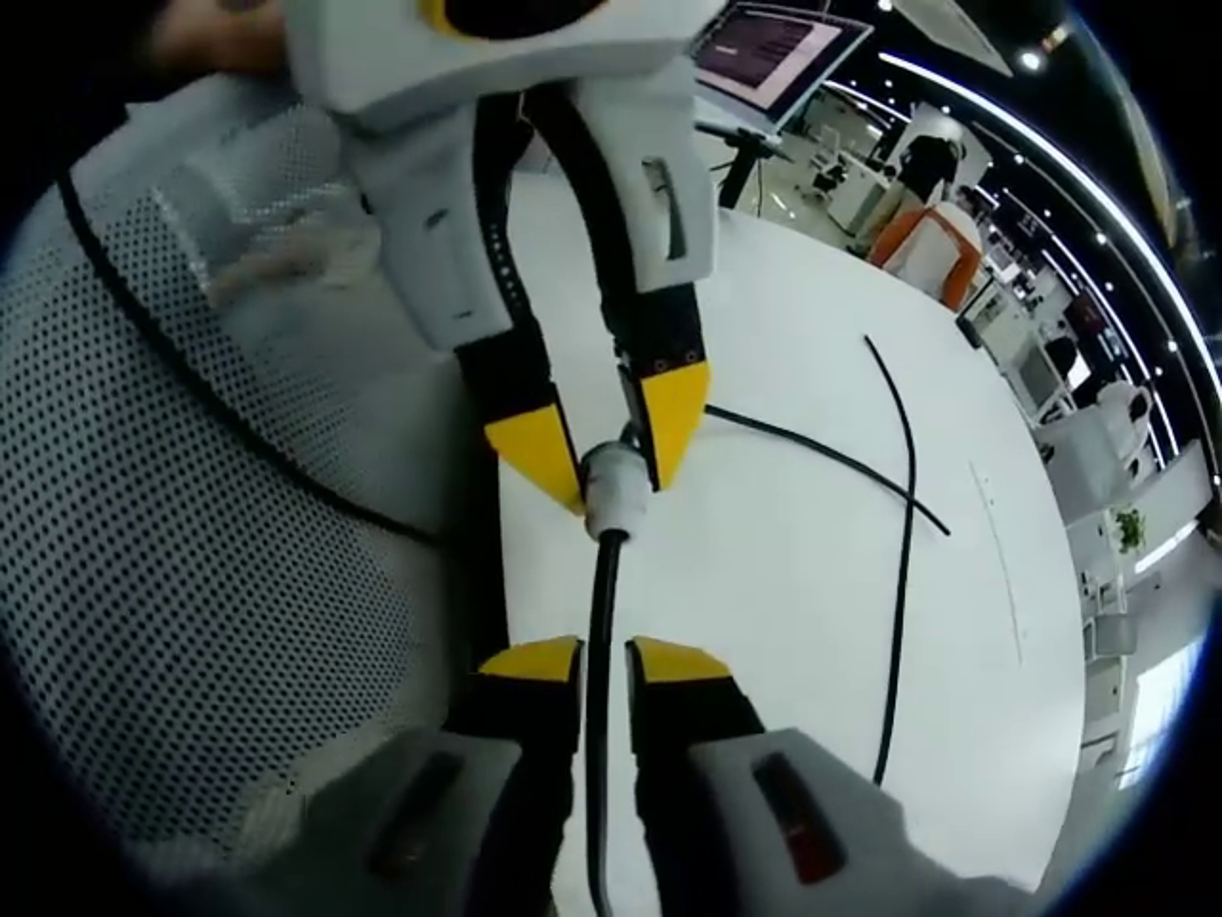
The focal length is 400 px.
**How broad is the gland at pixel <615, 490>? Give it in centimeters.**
2.0 cm

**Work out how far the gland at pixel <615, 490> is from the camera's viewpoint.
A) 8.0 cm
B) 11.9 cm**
B

